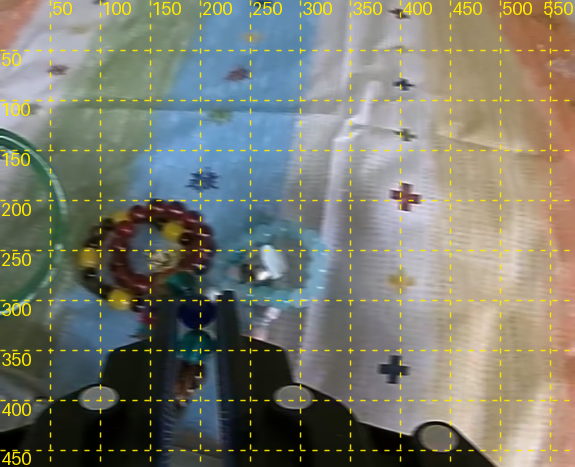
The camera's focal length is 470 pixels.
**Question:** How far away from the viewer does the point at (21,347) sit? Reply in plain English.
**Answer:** It's about 25.0 centimeters away.

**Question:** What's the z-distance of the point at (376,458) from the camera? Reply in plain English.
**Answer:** 7.3 centimeters, roughly.

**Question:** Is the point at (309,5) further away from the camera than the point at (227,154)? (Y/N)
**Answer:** Y.

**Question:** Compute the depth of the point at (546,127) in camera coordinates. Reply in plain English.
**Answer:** The point at (546,127) sits about 34.3 centimeters away.

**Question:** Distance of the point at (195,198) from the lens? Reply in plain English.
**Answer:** The camera is 31.6 centimeters from the point at (195,198).

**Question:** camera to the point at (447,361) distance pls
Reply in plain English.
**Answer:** Estimated at 24.8 centimeters.

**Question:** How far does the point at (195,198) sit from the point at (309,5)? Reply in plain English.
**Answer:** The distance is about 25.4 centimeters.

